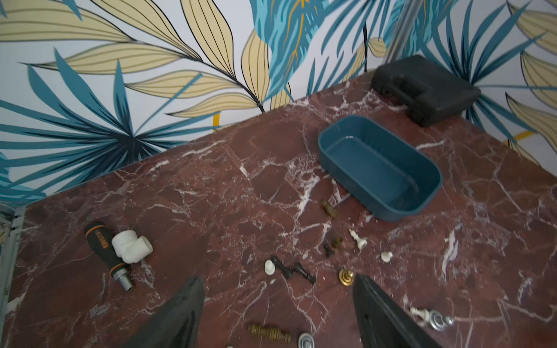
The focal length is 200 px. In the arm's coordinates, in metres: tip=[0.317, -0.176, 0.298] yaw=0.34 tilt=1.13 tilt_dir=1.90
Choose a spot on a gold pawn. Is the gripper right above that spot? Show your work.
Gold pawn: at (271, 334)
Going straight down, the gripper lands at: (274, 319)
Error right in the picture ≈ -0.004 m
Error up in the picture ≈ -0.019 m
Picture right, in the arm's axes = (cos(yaw), sin(yaw)) = (cos(0.34), sin(0.34)) = (0.943, 0.333)
Picture up, in the arm's axes = (-sin(yaw), cos(yaw)) = (-0.333, 0.943)
Move = error right × picture right + error up × picture up = -0.004 × (0.943, 0.333) + (-0.019) × (-0.333, 0.943) = (0.003, -0.019) m
Goal = tip + move = (0.317, -0.176) + (0.003, -0.019) = (0.320, -0.195) m
Distance to move = √(0.003² + (-0.019)²) = 0.019 m
Lined up (within 0.02 m)? 0.019 < 0.02, so yes
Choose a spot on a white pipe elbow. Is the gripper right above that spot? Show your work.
White pipe elbow: at (132, 248)
Going straight down, the gripper lands at: (274, 319)
Error right in the picture ≈ -0.259 m
Error up in the picture ≈ 0.097 m
Picture right, in the arm's axes = (cos(yaw), sin(yaw)) = (cos(0.34), sin(0.34)) = (0.943, 0.333)
Picture up, in the arm's axes = (-sin(yaw), cos(yaw)) = (-0.333, 0.943)
Move = error right × picture right + error up × picture up = -0.259 × (0.943, 0.333) + 0.097 × (-0.333, 0.943) = (-0.277, 0.005) m
Goal = tip + move = (0.317, -0.176) + (-0.277, 0.005) = (0.040, -0.171) m
Distance to move = √((-0.277)² + 0.005²) = 0.277 m
Lined up (within 0.02 m)? 0.277 ≥ 0.02, so no
